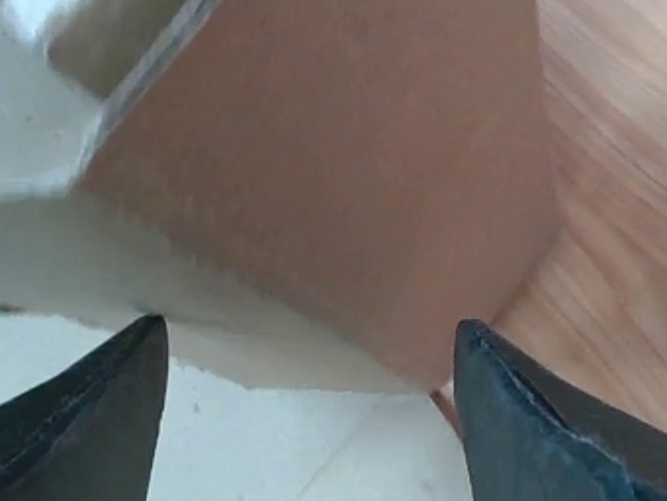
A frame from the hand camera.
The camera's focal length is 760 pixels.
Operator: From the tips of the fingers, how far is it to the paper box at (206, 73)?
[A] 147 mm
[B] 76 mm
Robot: [B] 76 mm
